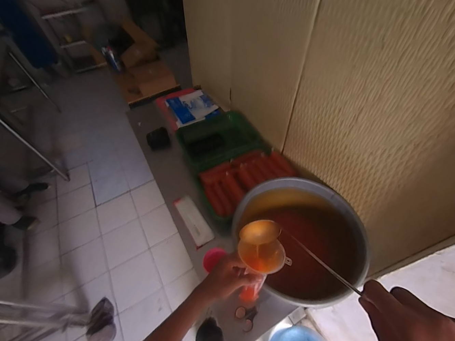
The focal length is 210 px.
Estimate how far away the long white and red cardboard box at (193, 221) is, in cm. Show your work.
Edge pixels: (181, 197), (206, 243)
Actual span ≈ 20.0 cm
Span in the image = √((206 − 181)² + (243 − 197)²) = 52 px
Depth = focal length × actual span ÷ span in the image = 210 × 20.0 ÷ 52 = 80.8 cm
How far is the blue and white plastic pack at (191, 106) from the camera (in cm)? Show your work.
Edge pixels: (175, 122), (218, 107)
Actual span ≈ 26.8 cm
Span in the image = √((218 − 175)² + (122 − 107)²) = 46 px
Depth = focal length × actual span ÷ span in the image = 210 × 26.8 ÷ 46 = 122.3 cm
